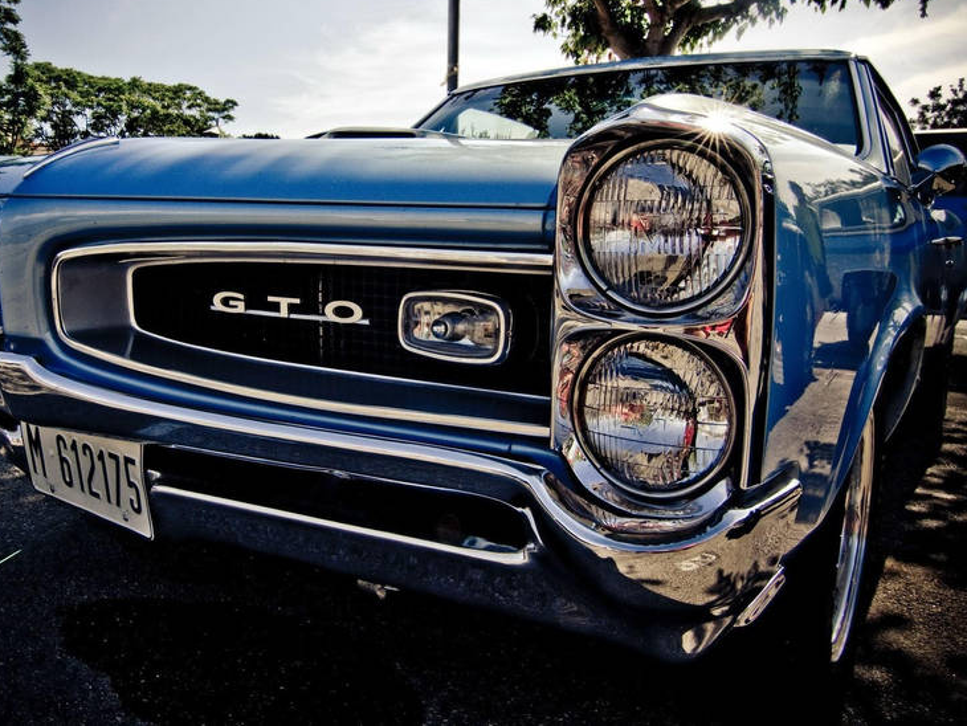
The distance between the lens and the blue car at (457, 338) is 1.25 metres.
